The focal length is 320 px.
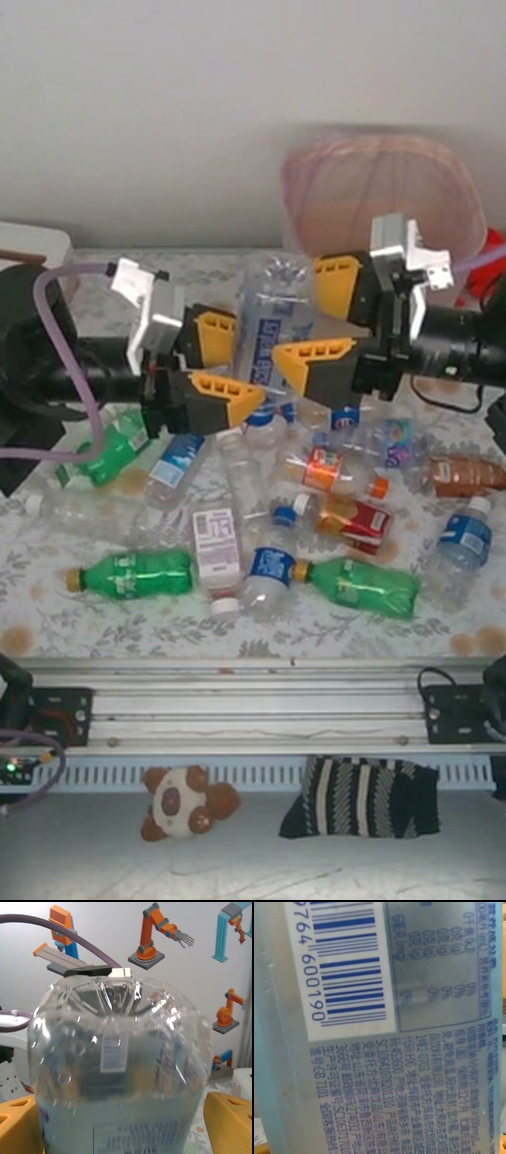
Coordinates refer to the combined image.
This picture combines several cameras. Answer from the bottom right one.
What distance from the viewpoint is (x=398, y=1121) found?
0.061 metres

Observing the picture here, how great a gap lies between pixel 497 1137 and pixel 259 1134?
742 mm

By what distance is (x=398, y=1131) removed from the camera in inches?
2.41

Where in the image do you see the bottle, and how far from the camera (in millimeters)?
(372, 1039), 57 millimeters

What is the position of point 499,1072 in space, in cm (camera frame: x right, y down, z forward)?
(2.3, 0.9, 6.3)

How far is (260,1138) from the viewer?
70.5cm

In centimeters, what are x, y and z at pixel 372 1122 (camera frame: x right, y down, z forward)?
(-0.1, 1.8, 6.0)

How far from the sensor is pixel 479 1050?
0.059 metres

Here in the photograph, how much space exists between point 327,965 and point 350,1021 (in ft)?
0.033

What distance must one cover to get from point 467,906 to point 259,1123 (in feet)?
2.602

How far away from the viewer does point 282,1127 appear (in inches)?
2.39

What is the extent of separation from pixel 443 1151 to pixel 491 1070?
19 millimetres

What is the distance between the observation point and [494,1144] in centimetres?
6.5

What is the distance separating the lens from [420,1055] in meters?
0.058

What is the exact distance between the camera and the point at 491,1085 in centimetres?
6.1
